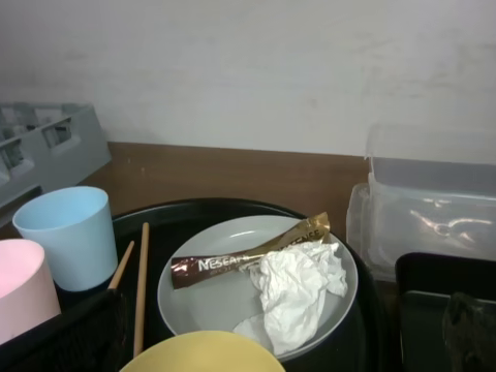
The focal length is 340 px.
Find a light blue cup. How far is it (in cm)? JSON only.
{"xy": [81, 236], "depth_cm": 29.8}
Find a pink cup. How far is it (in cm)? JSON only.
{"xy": [7, 301], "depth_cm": 21.9}
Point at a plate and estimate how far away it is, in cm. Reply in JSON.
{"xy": [207, 306], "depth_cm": 31.2}
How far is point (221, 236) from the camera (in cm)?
38.3
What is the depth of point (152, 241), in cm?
40.4
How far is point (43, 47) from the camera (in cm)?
64.4
